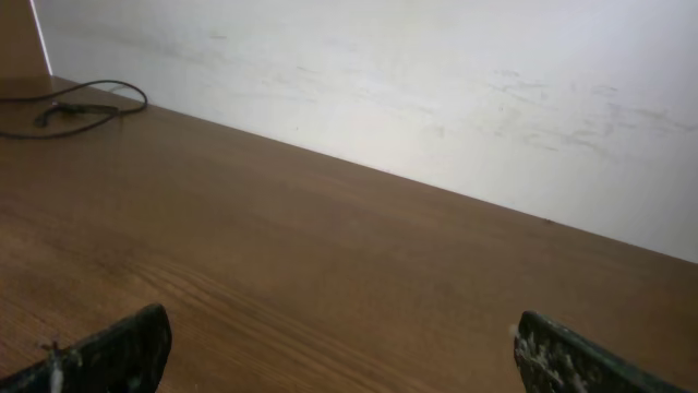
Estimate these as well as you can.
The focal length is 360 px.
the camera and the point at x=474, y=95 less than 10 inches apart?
no
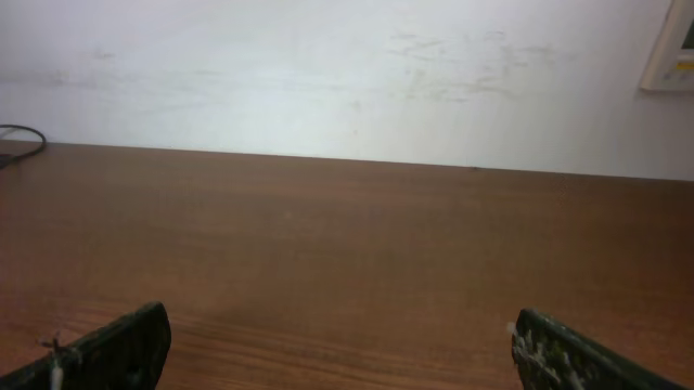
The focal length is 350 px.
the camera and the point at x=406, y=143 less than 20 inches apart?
no
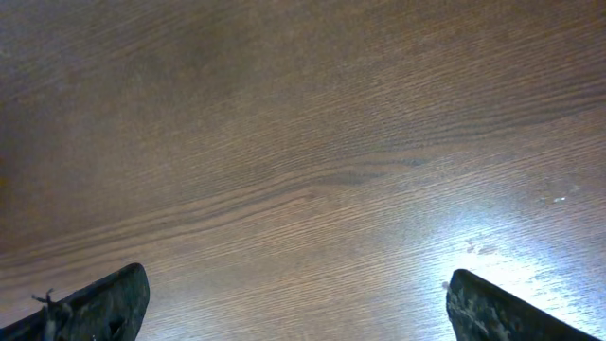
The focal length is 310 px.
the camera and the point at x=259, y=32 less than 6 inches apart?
no
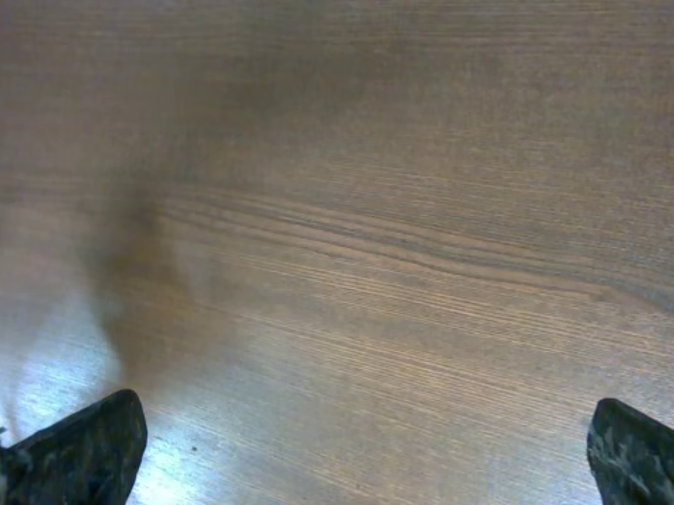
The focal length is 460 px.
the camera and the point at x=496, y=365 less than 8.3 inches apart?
no
